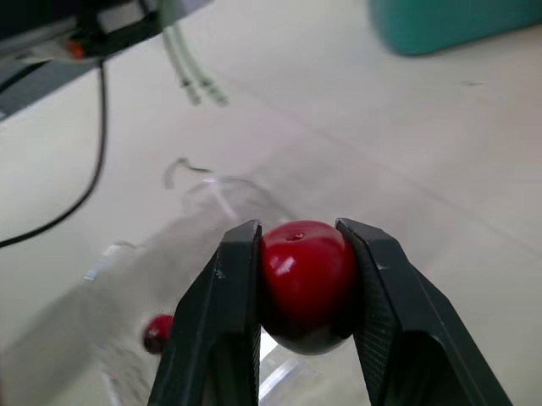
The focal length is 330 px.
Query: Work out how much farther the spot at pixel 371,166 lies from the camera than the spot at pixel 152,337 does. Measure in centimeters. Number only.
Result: 7.9
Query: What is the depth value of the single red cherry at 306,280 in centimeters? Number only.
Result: 7.1
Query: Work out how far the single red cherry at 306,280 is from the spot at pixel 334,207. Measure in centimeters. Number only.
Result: 24.0
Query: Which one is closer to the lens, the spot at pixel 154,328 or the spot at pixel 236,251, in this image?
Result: spot at pixel 236,251
